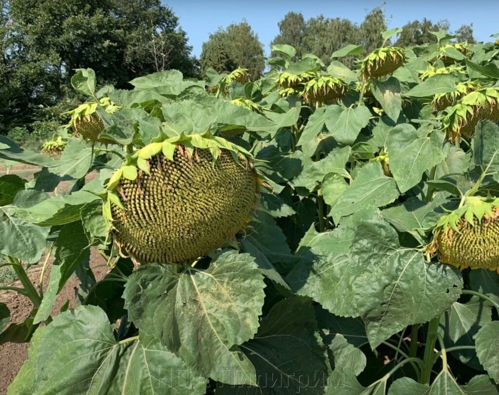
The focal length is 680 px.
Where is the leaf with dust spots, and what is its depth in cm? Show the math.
Position in the image: (201, 312)
Endpoints: (128, 280), (253, 334)
Size in the image = √((253 − 128)² + (334 − 280)²) = 136 px
True size ≈ 21.2 cm
Depth = focal length × true size / size in the image = 680 × 21.2 / 136 = 106.0 cm
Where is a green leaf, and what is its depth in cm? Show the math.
Position in the image: (378, 282)
Endpoints: (291, 271), (459, 294)
Size in the image = √((459 − 291)² + (294 − 271)²) = 170 px
True size ≈ 31.2 cm
Depth = focal length × true size / size in the image = 680 × 31.2 / 170 = 124.8 cm
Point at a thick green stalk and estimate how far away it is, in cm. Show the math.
Position in the image: (430, 350)
Endpoints: (424, 383), (435, 316)
Size in the image = √((435 − 424)² + (383 − 316)²) = 68 px
True size ≈ 14.0 cm
Depth = focal length × true size / size in the image = 680 × 14.0 / 68 = 140.0 cm
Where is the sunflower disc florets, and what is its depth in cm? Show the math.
Position in the image: (181, 200)
Endpoints: (111, 227), (255, 172)
Size in the image = √((255 − 111)² + (227 − 172)²) = 154 px
True size ≈ 22.9 cm
Depth = focal length × true size / size in the image = 680 × 22.9 / 154 = 101.1 cm
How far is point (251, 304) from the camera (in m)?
1.062
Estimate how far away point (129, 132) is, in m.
1.112
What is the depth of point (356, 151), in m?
1.795
